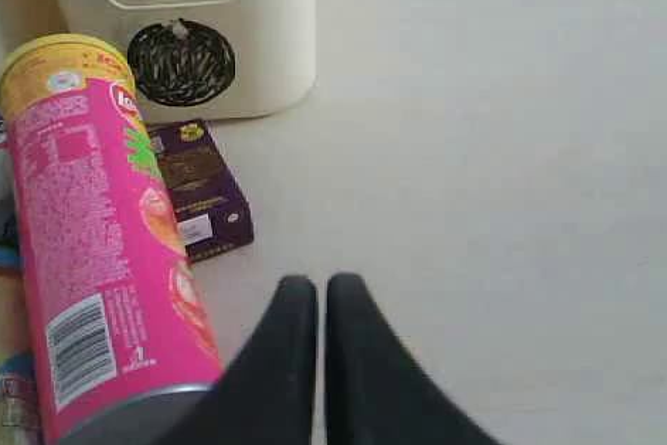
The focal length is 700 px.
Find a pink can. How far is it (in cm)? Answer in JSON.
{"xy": [119, 322], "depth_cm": 24.7}
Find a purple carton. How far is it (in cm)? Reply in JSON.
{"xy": [207, 197], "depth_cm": 37.1}
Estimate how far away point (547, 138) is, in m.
0.441
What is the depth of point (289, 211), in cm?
40.1
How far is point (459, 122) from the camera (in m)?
0.460
